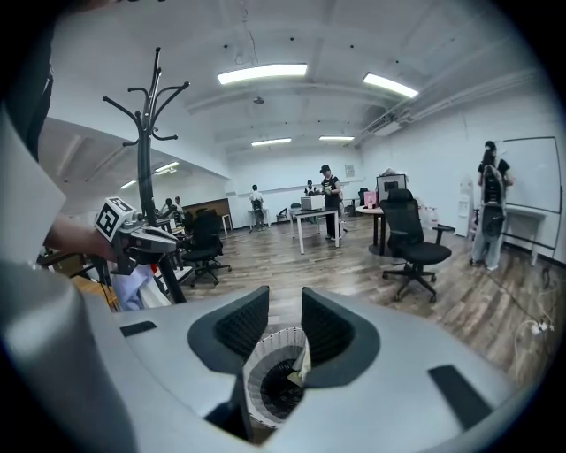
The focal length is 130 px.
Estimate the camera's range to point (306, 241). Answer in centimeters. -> 303.6 centimeters
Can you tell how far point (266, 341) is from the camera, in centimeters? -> 50.9 centimeters
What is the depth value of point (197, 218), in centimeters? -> 209.7 centimeters
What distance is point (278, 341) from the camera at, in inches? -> 21.6 inches
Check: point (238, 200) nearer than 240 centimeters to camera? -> no
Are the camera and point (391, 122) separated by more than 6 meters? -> no
